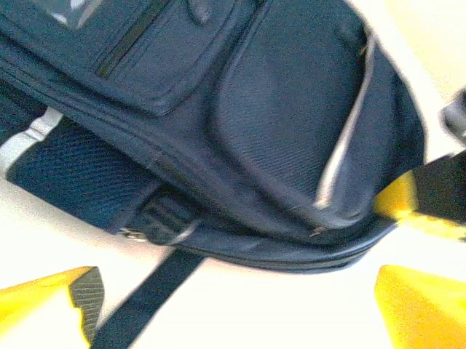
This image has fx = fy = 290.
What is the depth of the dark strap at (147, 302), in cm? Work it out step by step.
Physical size ~ 2.3 cm
Endpoints: (134, 290), (156, 310)
Size in pixels = sqrt((156 - 134)**2 + (310 - 290)**2) = 30 px
Distance from the camera = focal length * physical size / size in pixels = 290 * 2.3 / 30 = 22.2 cm
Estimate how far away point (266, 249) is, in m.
0.21
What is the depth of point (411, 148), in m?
0.28
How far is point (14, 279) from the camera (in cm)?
18.7
